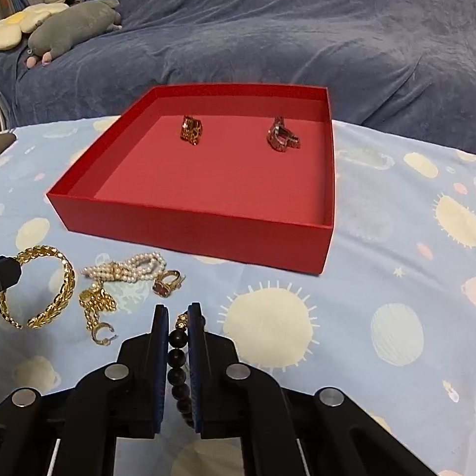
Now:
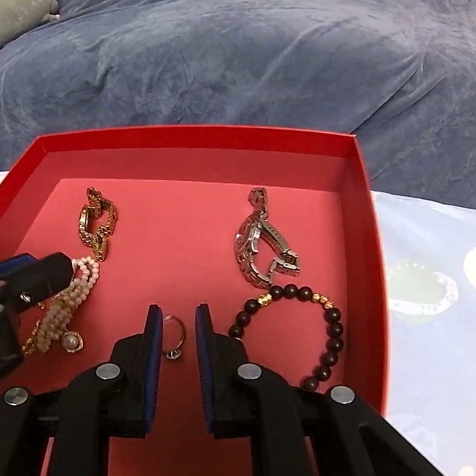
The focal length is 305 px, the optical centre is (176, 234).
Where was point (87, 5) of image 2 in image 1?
[147, 19]
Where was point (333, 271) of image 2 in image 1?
[317, 147]
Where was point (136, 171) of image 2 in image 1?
[212, 110]
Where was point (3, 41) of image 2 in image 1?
[74, 41]
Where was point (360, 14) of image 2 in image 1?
[367, 36]
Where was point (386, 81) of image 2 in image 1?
[383, 87]
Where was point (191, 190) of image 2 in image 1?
[243, 119]
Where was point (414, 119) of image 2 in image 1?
[407, 116]
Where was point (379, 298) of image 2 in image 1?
[329, 130]
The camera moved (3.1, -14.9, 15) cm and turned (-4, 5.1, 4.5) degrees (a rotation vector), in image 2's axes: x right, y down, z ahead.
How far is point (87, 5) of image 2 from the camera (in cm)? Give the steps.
Match in image 1: (147, 19)
Lens distortion: too large to triangulate
Depth by eye ≈ 81.2 cm
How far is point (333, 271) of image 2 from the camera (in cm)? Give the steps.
Match in image 1: (317, 147)
Lens distortion: too large to triangulate
Depth by eye ≈ 15.7 cm
